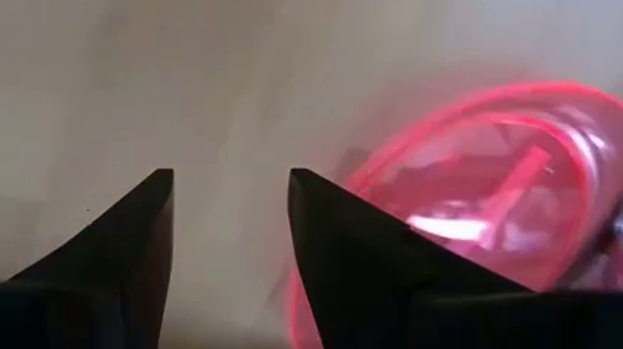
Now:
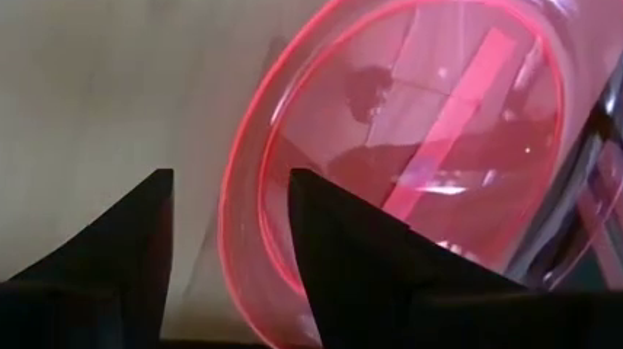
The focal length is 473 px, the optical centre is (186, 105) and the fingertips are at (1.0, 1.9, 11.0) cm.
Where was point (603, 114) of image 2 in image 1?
[612, 233]
